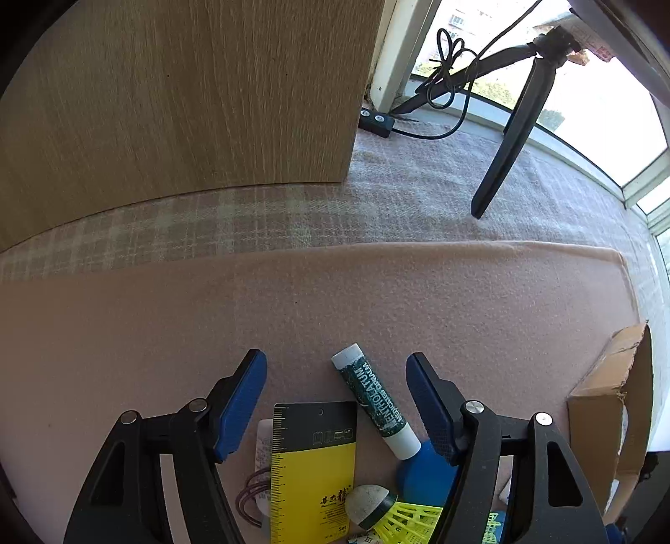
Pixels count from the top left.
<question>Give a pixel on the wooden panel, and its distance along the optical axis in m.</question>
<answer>189,96, 0.094 meters</answer>
